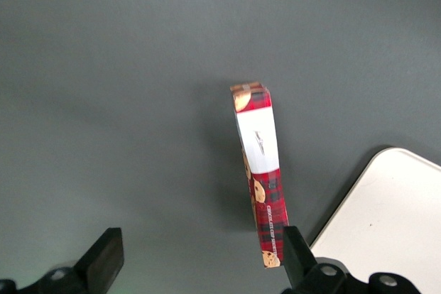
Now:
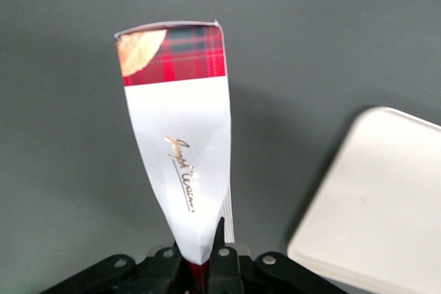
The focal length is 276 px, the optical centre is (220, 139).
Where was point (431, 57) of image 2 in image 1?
[438, 110]
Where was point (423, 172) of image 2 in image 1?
[428, 203]
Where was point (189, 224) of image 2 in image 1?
moved
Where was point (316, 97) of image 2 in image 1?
[342, 135]
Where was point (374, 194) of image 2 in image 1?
[385, 219]
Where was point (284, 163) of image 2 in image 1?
[310, 188]
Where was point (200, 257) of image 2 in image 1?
moved
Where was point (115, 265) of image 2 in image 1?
on the gripper
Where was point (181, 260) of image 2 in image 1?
on the gripper
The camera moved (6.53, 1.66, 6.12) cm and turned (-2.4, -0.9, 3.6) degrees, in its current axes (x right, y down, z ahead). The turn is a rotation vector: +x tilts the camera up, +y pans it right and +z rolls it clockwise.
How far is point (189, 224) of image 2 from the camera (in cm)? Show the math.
In image 1: it moved, so can't triangulate
Depth by eye ≈ 11.4 cm
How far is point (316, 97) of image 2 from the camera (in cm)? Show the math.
In image 1: (342, 135)
Lens distortion: small
Without the rotation = (342, 135) rotated by (2.4, 0.9, -3.6) degrees = (347, 115)
Shift in x = 347 − 316 = 31 px
Pixels from centre = 347 − 220 = 127 px
Depth = (focal length × move right − pixels from centre × move ahead) ÷ shift = (276 × 6.53 − 127 × 6.12) ÷ 31 = (1802.28 − 777.24) ÷ 31 = 1025.04 ÷ 31 = 33.1 cm
